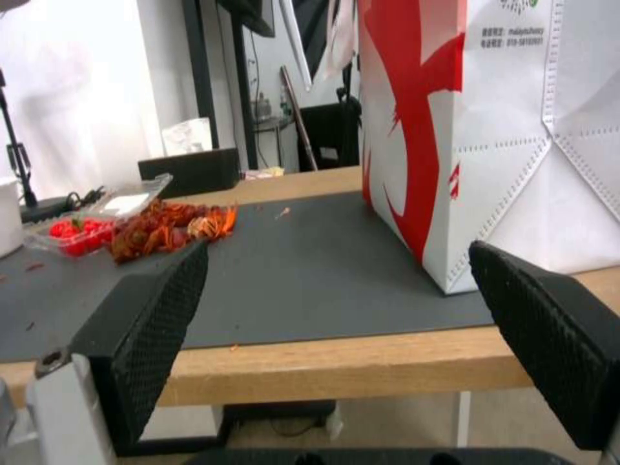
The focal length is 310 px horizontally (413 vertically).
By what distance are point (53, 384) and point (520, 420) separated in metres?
1.387

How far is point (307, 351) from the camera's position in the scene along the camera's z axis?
0.236 meters

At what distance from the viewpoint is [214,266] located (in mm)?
394

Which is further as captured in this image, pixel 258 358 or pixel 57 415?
pixel 258 358

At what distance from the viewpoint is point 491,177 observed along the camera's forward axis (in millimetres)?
248

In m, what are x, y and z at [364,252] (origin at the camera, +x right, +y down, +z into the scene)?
(0.063, 0.018, 0.369)

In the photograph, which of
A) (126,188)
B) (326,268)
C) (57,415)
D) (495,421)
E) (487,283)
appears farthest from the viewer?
(495,421)

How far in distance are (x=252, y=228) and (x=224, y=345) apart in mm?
256

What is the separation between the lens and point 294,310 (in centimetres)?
28.3

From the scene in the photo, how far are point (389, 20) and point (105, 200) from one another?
63.8cm

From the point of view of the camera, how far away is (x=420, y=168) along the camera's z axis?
0.285 meters

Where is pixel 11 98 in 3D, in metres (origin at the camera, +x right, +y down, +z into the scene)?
(-0.838, -0.280, 0.870)

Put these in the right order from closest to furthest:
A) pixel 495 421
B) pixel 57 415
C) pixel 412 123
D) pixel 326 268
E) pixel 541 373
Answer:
pixel 57 415, pixel 541 373, pixel 412 123, pixel 326 268, pixel 495 421

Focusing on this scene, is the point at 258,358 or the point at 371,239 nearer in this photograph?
the point at 258,358

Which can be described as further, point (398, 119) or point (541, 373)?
point (398, 119)

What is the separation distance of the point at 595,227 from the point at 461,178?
0.438 feet

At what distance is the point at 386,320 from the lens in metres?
0.253

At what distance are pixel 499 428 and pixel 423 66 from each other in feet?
3.840

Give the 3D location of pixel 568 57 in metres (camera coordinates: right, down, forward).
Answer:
(0.199, -0.101, 0.240)

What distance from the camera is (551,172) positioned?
0.843 feet

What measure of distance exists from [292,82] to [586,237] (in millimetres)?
2595

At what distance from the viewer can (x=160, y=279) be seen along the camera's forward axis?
0.092 m

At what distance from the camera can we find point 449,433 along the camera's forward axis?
1110 millimetres
